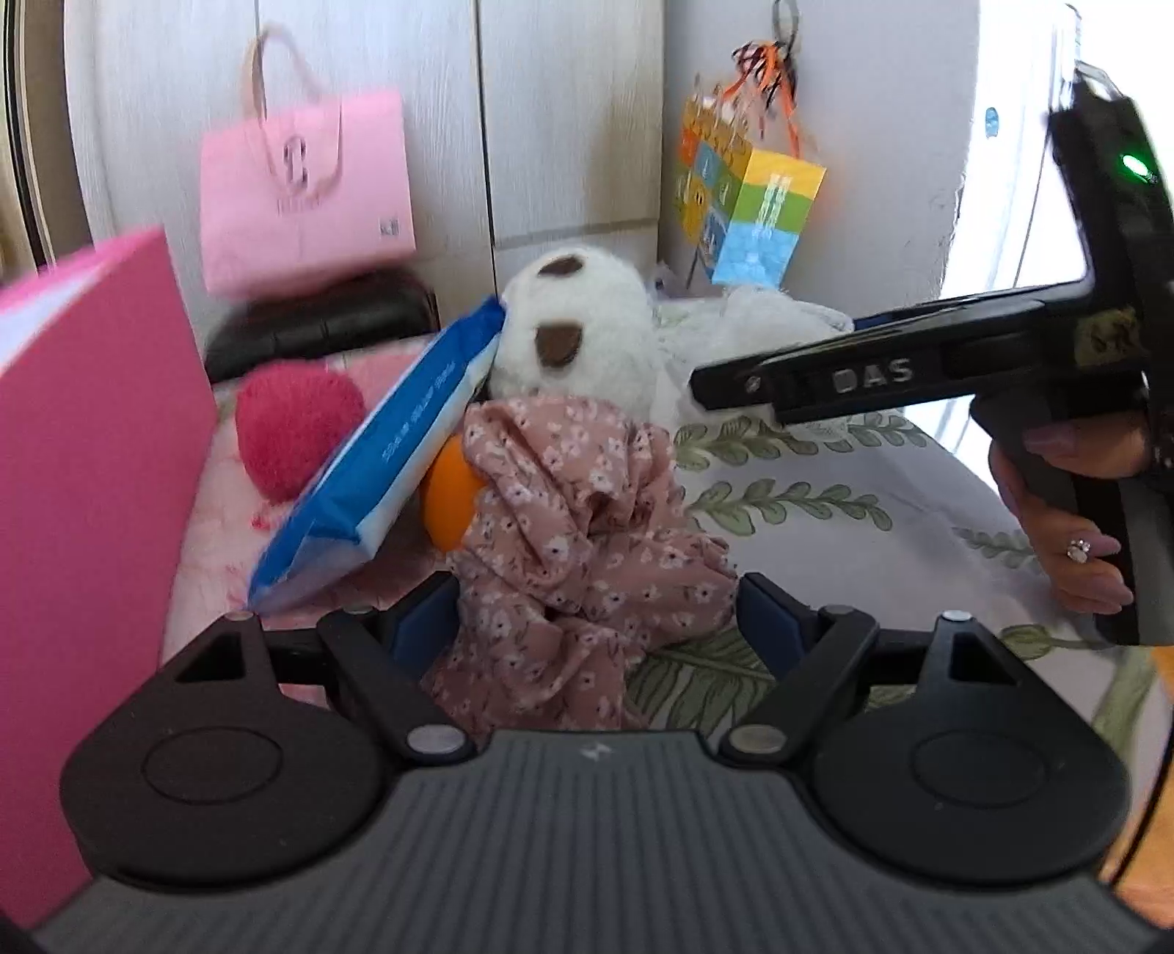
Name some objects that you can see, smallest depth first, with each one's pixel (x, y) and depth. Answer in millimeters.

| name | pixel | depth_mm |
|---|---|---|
| blue and white packet | [339, 523] | 123 |
| orange ball | [449, 489] | 157 |
| white stuffed animal | [581, 321] | 194 |
| pink pom-pom ball | [290, 416] | 194 |
| colorful gift bag | [745, 205] | 595 |
| pink paper bag | [302, 200] | 616 |
| black leather bag | [370, 310] | 678 |

